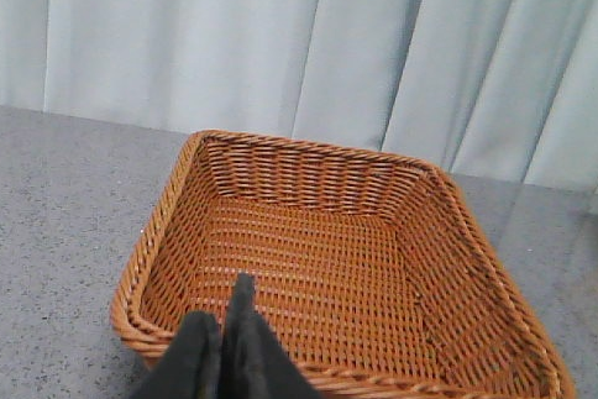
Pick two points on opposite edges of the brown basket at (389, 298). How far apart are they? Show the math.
Physical span ≈ 25.2 cm
Opposite edges: (151, 219), (555, 349)
Span in the image = √((555 - 151)² + (349 - 219)²) = 424 px
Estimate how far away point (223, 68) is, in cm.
74.2
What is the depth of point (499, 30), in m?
0.699
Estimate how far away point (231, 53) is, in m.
0.733
